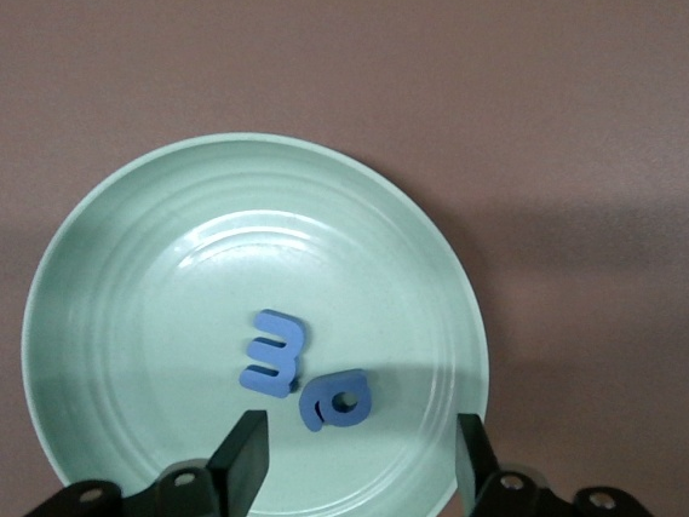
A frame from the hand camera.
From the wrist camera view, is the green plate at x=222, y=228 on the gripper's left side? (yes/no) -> yes
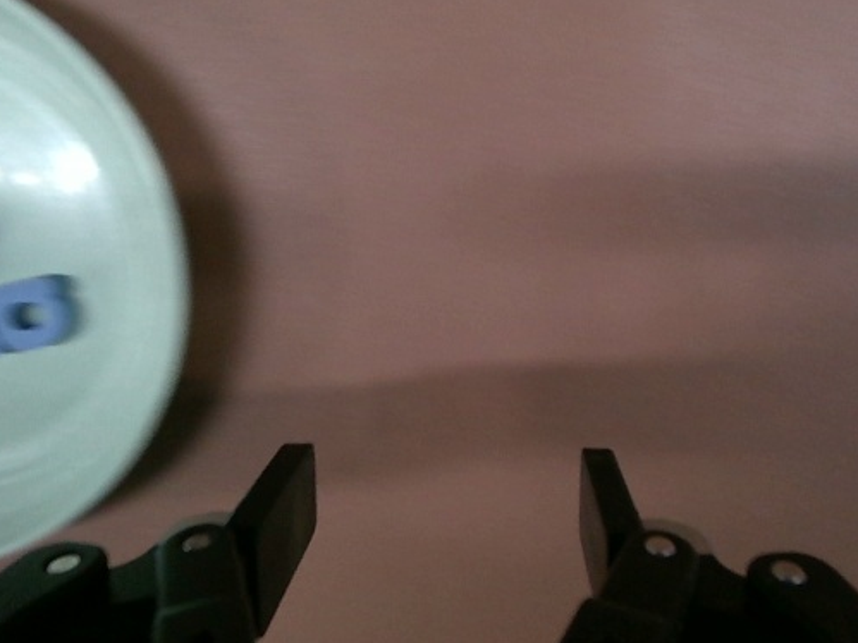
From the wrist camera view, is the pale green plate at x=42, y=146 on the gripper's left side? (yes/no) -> yes
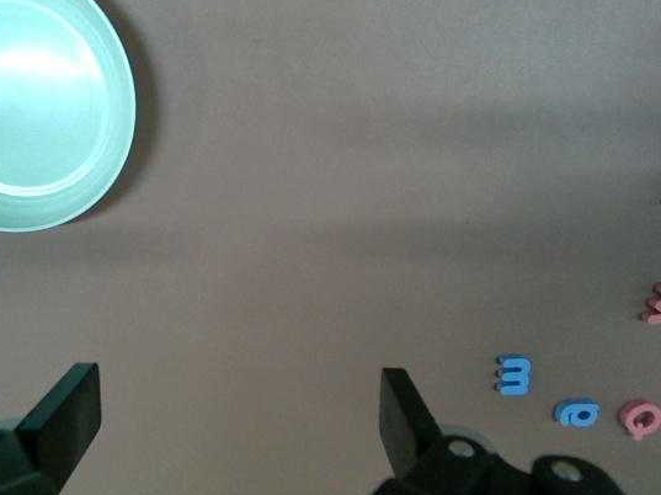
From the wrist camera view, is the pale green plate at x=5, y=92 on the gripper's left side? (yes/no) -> yes
